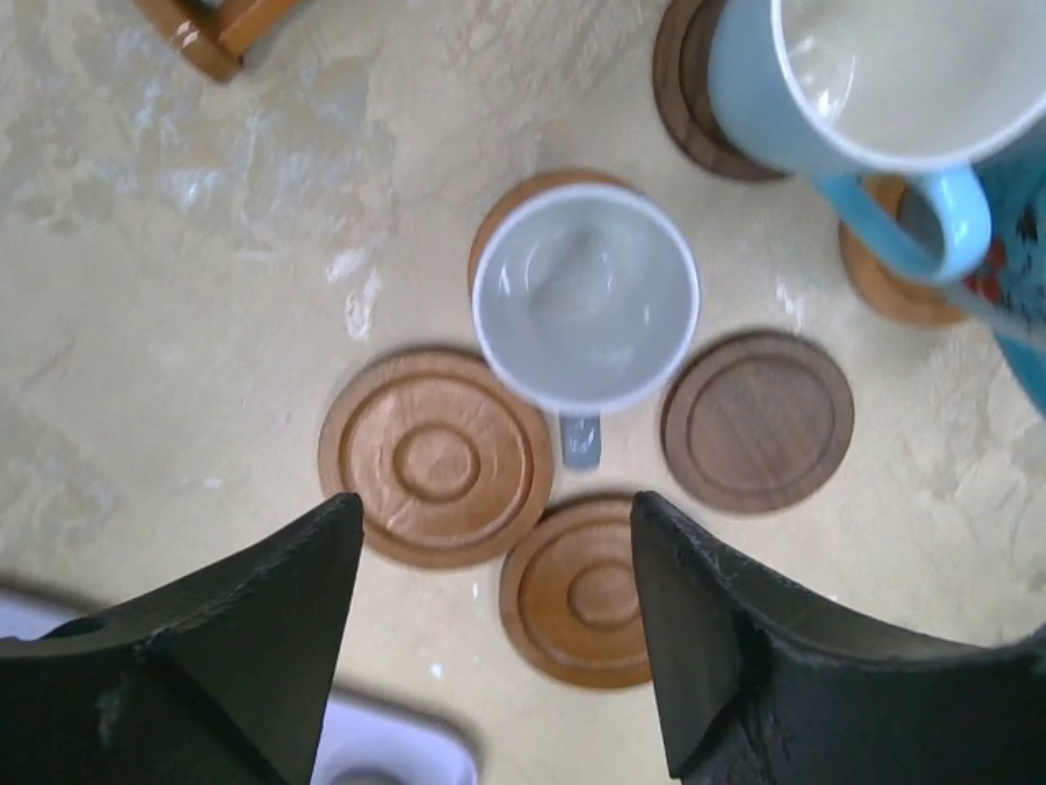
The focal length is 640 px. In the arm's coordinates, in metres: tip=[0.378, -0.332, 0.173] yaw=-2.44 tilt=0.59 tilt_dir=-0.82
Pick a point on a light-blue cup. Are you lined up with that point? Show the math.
Light-blue cup: at (834, 90)
Spot straight below the gripper: (519, 375)
Error right in the image ≈ 0.126 m
Error up in the image ≈ 0.119 m
Image right, in the arm's axes = (cos(yaw), sin(yaw)) = (cos(-2.44), sin(-2.44)) = (-0.764, -0.645)
Image up, in the arm's axes = (-sin(yaw), cos(yaw)) = (0.645, -0.764)
Move = error right * image right + error up * image up = 0.126 * (-0.764, -0.645) + 0.119 * (0.645, -0.764) = (-0.020, -0.172) m
New position = tip + move = (0.378, -0.332) + (-0.020, -0.172) = (0.358, -0.504) m
Distance to move = sqrt((-0.020)^2 + (-0.172)^2) = 0.173 m
Lined up (within 0.02 m)? 0.173 >= 0.02, so no
